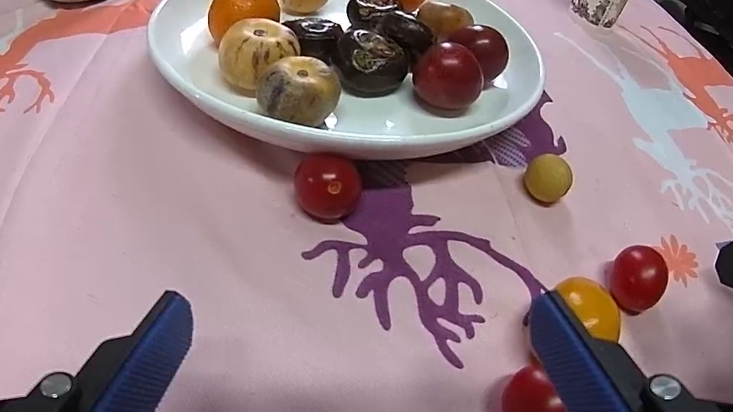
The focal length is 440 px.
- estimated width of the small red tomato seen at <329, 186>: 0.028 m
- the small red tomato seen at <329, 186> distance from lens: 0.185 m
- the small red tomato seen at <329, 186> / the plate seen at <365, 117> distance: 0.067 m
